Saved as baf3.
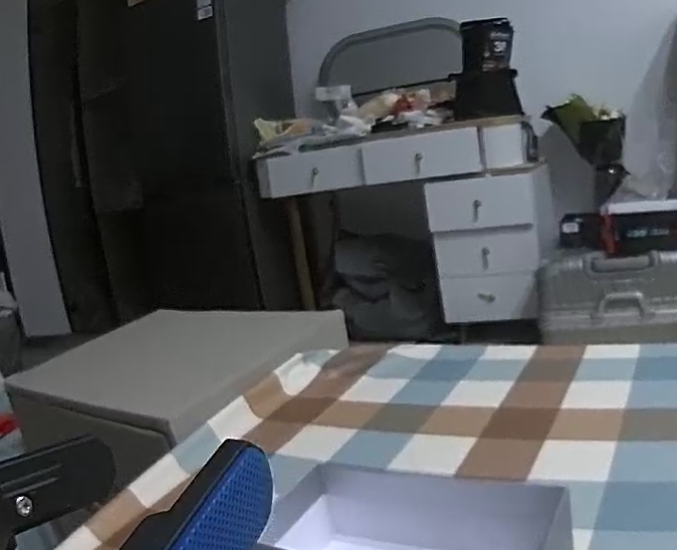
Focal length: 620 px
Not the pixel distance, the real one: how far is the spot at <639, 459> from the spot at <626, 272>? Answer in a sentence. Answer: The distance is about 115 centimetres.
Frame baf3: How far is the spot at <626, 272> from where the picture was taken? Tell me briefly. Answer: Approximately 146 centimetres.
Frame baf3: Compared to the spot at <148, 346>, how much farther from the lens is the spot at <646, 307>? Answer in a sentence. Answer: My estimate is 57 centimetres.
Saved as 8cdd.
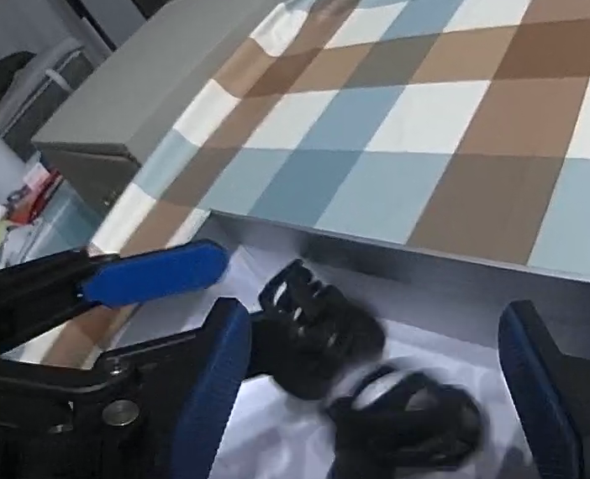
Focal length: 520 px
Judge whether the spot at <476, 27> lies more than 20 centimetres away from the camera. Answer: Yes
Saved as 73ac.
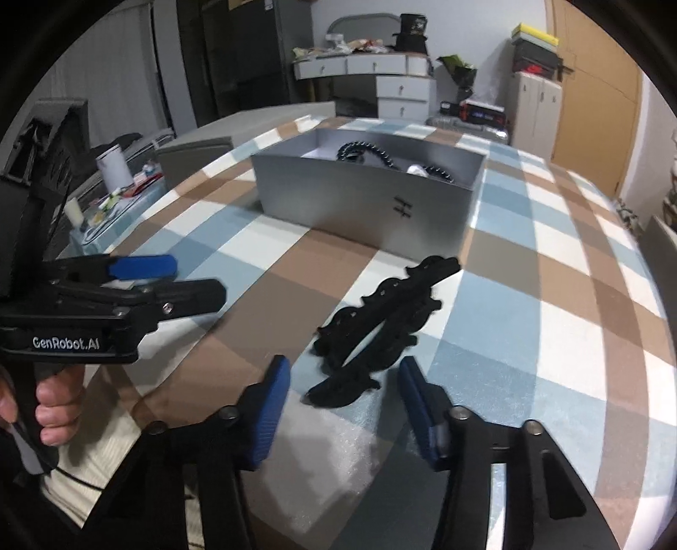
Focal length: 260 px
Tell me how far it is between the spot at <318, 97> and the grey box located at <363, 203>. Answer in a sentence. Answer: It comes to 217 centimetres.
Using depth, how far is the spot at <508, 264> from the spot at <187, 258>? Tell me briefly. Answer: Straight line: 27 centimetres.
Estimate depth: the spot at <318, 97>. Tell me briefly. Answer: 168 centimetres.
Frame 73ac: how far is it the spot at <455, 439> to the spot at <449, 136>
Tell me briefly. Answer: Around 56 centimetres, point to point.
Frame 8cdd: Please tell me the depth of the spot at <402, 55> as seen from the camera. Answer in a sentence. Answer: That's 36 centimetres.
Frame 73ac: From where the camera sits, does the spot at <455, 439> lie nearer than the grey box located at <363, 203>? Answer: Yes
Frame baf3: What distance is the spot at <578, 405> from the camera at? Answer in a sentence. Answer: It's roughly 56 centimetres from the lens.
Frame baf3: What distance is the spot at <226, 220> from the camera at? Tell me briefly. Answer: Estimated at 227 centimetres.
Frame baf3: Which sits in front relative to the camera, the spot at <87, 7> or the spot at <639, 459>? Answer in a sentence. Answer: The spot at <639, 459> is the nearer one.
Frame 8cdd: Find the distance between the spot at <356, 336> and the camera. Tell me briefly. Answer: Roughly 19 centimetres.
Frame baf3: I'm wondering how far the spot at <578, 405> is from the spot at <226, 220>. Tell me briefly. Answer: Around 186 centimetres.
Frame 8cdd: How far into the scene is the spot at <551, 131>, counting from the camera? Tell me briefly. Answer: Depth: 23 centimetres.
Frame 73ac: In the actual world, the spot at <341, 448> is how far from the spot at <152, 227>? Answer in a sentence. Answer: It comes to 33 centimetres.
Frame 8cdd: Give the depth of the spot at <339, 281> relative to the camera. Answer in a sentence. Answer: The spot at <339, 281> sits about 21 centimetres away.
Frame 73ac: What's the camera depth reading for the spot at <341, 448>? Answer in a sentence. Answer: I'd say 10 centimetres.
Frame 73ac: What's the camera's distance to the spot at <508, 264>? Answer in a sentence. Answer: It's roughly 18 centimetres from the lens.
